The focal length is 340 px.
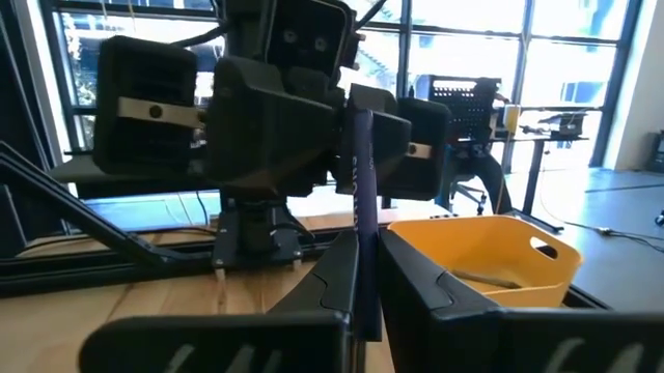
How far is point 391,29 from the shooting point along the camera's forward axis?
3467 millimetres

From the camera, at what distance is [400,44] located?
3547mm

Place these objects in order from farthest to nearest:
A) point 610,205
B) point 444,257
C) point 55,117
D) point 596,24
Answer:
point 596,24
point 610,205
point 55,117
point 444,257

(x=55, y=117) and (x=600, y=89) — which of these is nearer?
(x=55, y=117)

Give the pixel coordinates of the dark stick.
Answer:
[362,263]

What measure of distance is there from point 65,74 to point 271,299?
3262 millimetres

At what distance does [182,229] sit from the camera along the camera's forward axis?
59.0cm

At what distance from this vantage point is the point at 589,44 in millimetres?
4175

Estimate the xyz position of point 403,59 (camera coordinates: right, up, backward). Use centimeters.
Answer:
(68.9, 137.3, -359.5)

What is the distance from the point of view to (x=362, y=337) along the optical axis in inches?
3.80

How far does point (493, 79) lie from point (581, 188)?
8.398 ft

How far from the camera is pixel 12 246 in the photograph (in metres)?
0.477

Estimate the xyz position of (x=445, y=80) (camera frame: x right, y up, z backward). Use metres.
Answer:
(0.698, 0.703, -2.194)

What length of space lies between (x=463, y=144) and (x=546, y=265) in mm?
2103

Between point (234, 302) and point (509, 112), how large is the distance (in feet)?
9.179

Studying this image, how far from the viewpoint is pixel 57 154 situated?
8.684 feet

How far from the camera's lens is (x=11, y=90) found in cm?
214.4

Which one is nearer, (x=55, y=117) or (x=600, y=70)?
(x=55, y=117)
